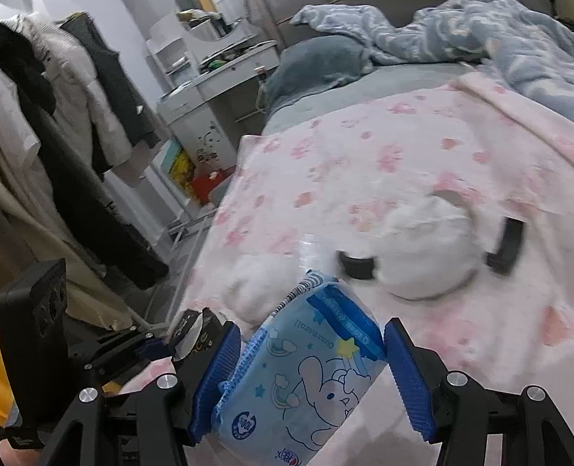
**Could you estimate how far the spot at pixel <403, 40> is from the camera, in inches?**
28.2 inches

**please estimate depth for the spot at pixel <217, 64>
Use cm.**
146.4 centimetres

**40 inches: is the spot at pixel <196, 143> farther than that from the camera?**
yes

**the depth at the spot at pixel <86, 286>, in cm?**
60.6 centimetres

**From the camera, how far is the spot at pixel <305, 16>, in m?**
1.064 metres

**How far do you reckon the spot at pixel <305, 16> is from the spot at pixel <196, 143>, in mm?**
970 millimetres

